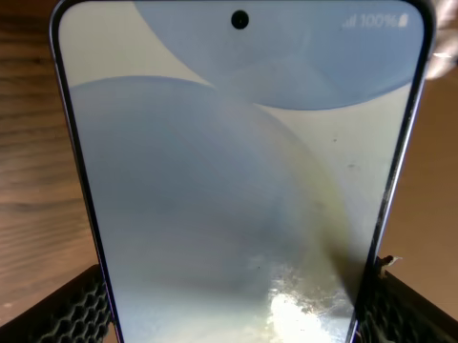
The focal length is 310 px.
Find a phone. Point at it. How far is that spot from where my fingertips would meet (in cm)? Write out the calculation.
Where the fingertips would meet: at (220, 281), depth: about 9.5 cm
Phone: at (239, 100), depth: about 6.6 cm
Forward = object depth - fingertip depth = 6.6 - 9.5 = -2.9 cm
Right of the fingertips: about 0.5 cm
Down from the fingertips: about -4.9 cm
Straight-line distance = sqrt(forward^2 + right^2 + down^2) = sqrt((-2.9)^2 + 0.5^2 + (-4.9)^2) = 5.7 cm
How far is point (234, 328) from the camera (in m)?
0.095
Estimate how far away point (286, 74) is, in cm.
6.3
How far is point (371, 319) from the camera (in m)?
0.084
